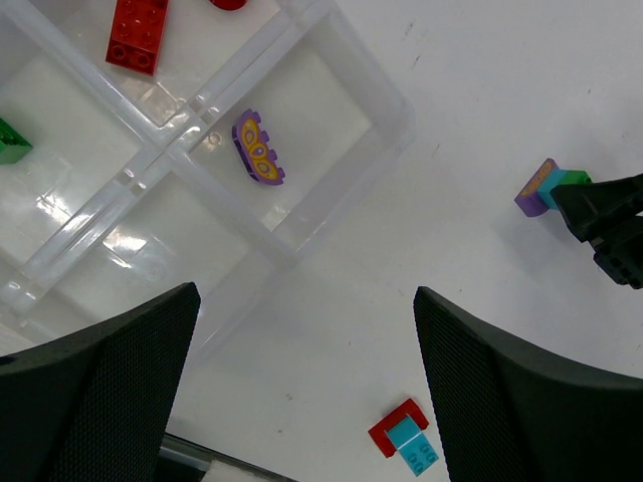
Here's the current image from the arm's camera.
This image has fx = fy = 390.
### Would a robot that believes the green brick @ (x=575, y=176) is further right than the red lego @ (x=139, y=19) in this view be mistaken?
no

### If the red lego @ (x=139, y=19) should be pushed toward the green brick @ (x=575, y=176), do the fingers go on its right or left side in the camera image?
left

